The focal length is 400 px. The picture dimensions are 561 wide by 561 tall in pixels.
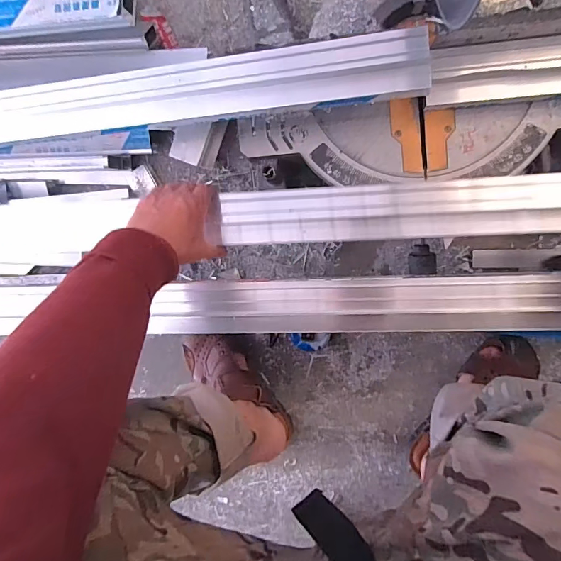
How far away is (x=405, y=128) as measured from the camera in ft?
1.625

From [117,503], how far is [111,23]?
0.504 meters

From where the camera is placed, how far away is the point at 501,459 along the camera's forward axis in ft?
0.861

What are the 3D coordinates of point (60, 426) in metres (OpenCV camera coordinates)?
(-0.140, 0.091, 0.277)

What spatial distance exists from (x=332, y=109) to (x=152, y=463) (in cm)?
45.9

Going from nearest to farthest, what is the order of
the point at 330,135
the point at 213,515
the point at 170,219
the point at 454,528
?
the point at 454,528 < the point at 170,219 < the point at 330,135 < the point at 213,515

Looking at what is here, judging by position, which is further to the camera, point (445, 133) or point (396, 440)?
point (396, 440)

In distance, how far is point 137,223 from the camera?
0.459 m

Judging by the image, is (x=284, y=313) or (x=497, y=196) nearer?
(x=497, y=196)

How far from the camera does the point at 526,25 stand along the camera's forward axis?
0.404 metres

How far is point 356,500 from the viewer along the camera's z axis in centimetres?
71.0

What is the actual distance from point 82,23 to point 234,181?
298 millimetres

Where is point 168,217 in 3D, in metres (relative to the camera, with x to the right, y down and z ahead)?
(-0.127, -0.075, 0.466)

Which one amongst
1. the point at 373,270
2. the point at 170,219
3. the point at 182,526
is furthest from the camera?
the point at 373,270

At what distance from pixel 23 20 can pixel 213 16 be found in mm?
291

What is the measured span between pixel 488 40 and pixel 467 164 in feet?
0.465

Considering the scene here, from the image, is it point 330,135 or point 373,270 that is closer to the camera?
point 330,135

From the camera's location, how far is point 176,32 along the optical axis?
2.178ft

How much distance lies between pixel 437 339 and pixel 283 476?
0.353 m

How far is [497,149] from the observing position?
0.480 meters

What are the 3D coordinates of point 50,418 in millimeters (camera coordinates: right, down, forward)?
(-145, 85, 275)

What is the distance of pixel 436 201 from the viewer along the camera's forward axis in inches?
21.71

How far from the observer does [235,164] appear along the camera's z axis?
2.230 feet
